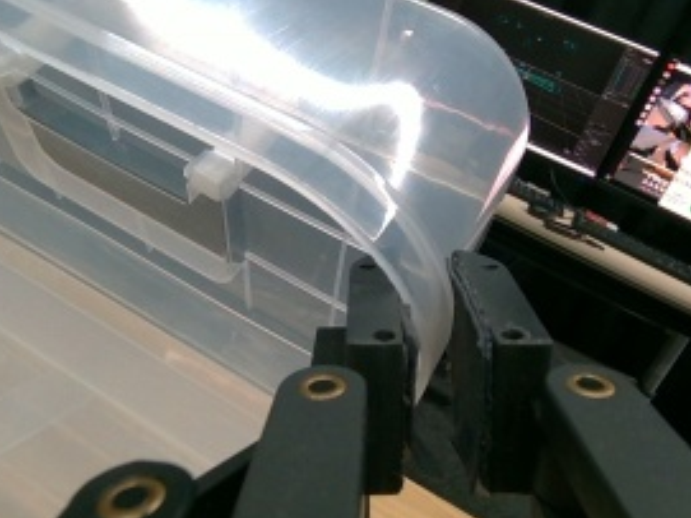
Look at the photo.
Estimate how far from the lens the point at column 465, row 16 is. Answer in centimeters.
about 148.9 centimeters
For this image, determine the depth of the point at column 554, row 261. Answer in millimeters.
about 1003 millimeters
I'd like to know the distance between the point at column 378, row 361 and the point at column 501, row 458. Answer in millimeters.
about 23 millimeters
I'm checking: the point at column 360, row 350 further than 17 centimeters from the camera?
no
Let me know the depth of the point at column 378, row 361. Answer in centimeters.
about 7.8 centimeters
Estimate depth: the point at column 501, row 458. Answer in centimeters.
about 7.9 centimeters
